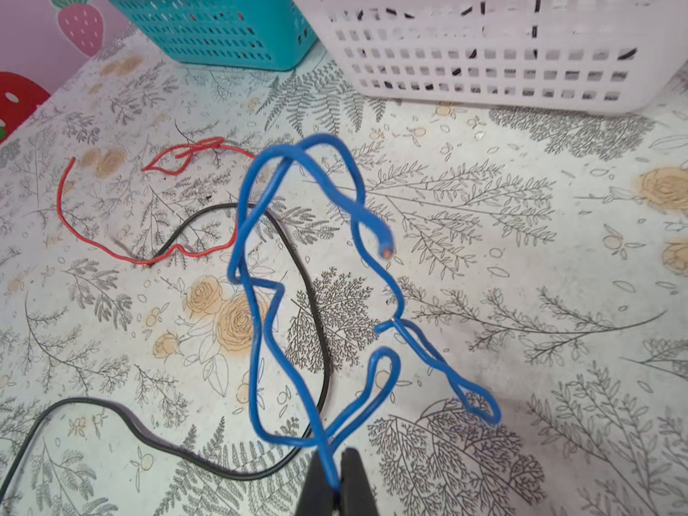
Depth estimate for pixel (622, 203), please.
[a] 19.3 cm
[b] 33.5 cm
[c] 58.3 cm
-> [a]
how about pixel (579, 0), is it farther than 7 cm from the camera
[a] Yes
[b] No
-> [a]
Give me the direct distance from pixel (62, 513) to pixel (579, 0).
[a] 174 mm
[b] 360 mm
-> [b]
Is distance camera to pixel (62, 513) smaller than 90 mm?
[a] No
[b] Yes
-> [a]
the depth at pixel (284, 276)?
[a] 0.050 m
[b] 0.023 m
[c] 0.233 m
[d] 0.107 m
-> [c]
